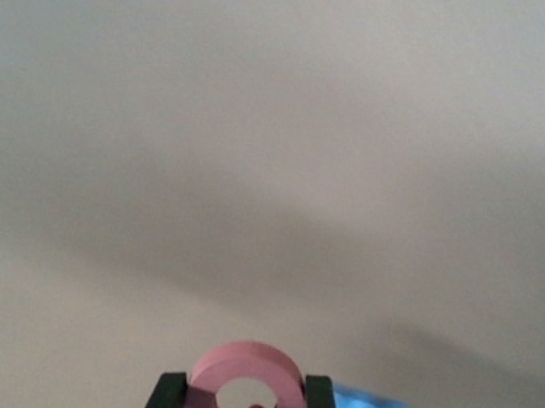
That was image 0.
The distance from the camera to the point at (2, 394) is 27.6 centimeters.
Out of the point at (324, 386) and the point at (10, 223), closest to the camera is the point at (324, 386).
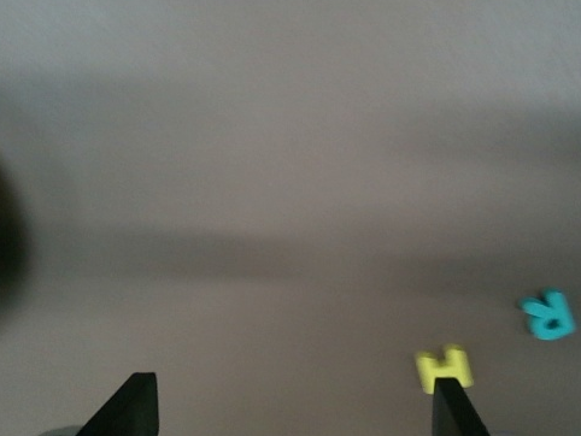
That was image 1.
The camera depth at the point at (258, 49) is 26.8 centimeters.
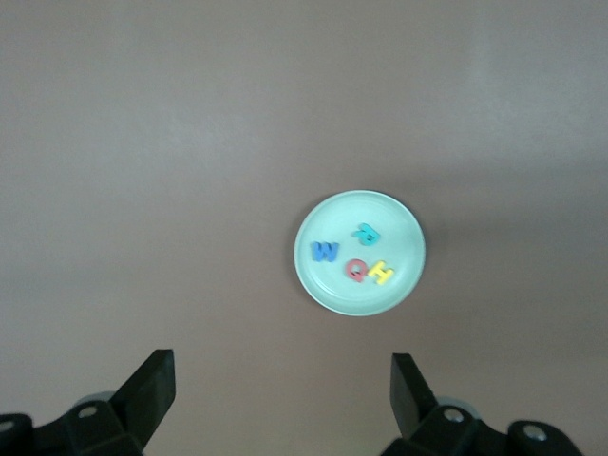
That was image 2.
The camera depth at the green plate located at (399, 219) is 57.3 centimeters.
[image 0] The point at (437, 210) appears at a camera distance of 20.7 centimeters.
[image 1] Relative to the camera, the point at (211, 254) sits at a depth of 30.6 centimeters.
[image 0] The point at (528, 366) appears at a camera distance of 21.8 centimeters.
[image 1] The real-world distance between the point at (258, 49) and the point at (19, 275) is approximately 21.3 centimeters.
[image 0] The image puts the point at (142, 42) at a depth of 20.9 centimeters.
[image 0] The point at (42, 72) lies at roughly 22.1 centimeters from the camera.
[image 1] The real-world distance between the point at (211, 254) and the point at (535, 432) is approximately 27.5 centimeters.
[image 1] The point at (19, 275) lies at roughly 31.7 centimeters from the camera.
